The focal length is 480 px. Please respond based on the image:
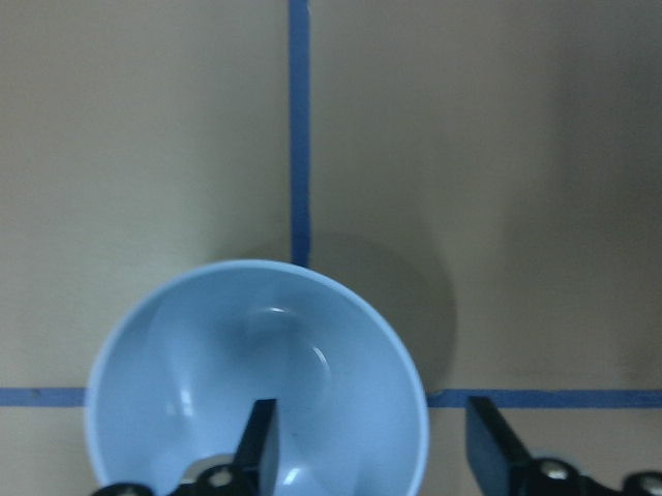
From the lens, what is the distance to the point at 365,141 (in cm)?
24.0

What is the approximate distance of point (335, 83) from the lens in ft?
0.774

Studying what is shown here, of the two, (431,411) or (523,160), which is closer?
(523,160)

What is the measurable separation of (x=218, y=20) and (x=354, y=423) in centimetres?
20.5

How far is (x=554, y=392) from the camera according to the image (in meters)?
0.259

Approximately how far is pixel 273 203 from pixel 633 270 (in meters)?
0.188

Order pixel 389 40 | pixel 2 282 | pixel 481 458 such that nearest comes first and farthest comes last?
pixel 481 458 → pixel 389 40 → pixel 2 282

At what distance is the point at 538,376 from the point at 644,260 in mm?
81

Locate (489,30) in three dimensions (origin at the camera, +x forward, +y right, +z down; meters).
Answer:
(0.231, 0.072, -0.103)

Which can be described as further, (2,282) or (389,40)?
(2,282)

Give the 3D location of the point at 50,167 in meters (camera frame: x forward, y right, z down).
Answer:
(0.245, -0.147, -0.040)

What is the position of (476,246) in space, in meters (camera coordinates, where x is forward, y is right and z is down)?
(0.248, 0.070, 0.000)

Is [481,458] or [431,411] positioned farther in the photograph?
[431,411]

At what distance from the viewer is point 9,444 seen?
26.7 centimetres

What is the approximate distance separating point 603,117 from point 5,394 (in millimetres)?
343

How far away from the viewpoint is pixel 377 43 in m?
0.233

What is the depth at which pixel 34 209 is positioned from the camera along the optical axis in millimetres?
248

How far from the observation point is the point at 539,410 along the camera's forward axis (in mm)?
260

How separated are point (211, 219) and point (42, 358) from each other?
0.121 meters

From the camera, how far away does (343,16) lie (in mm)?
231

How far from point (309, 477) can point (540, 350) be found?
0.136m

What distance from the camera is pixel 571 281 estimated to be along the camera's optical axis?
0.250 meters

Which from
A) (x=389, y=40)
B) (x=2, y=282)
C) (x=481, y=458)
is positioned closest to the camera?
(x=481, y=458)
